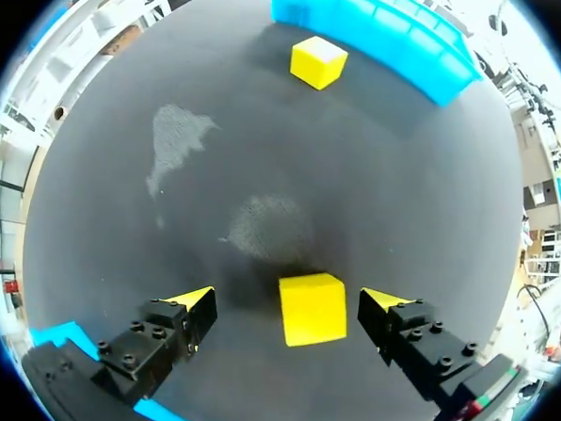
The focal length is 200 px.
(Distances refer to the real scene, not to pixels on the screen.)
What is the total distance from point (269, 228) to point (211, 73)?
0.467 feet

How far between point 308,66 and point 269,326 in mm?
181

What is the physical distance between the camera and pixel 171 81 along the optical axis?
13.4 cm

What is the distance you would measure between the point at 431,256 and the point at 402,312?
3.48 inches

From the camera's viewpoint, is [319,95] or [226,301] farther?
[319,95]

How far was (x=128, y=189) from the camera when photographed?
0.118m

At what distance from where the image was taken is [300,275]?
114 millimetres

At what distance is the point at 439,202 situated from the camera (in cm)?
12.5

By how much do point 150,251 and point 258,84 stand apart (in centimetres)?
14.8

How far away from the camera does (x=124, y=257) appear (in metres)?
0.110

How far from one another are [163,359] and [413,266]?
156 mm

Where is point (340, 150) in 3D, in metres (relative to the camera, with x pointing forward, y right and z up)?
(0.127, 0.041, 0.042)

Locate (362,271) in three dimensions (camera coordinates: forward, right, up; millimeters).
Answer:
(115, 53, -39)

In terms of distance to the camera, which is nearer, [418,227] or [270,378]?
[270,378]

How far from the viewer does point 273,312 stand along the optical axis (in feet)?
0.359

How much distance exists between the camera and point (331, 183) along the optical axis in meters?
0.123

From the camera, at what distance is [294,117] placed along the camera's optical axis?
0.426ft

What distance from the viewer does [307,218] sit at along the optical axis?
4.70 inches

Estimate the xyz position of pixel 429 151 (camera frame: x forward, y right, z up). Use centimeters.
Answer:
(13.3, 13.0, 5.4)

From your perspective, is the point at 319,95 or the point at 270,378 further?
the point at 319,95

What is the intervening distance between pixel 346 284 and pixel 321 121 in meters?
0.112
